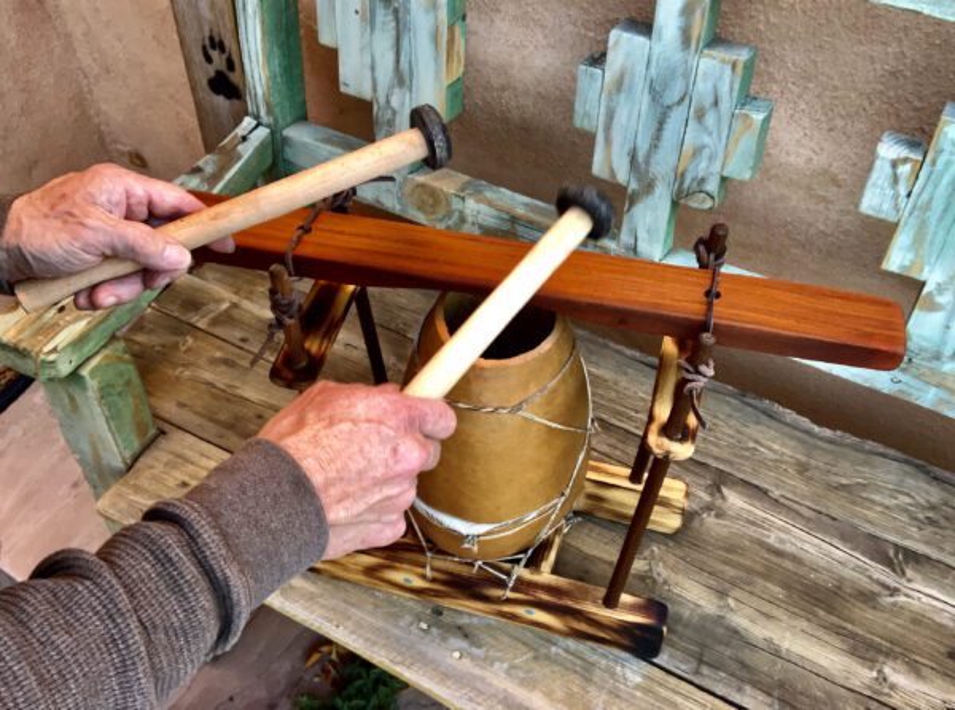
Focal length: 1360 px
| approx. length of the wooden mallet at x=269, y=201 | 27.0 cm |
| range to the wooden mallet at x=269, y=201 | 80.3 cm |
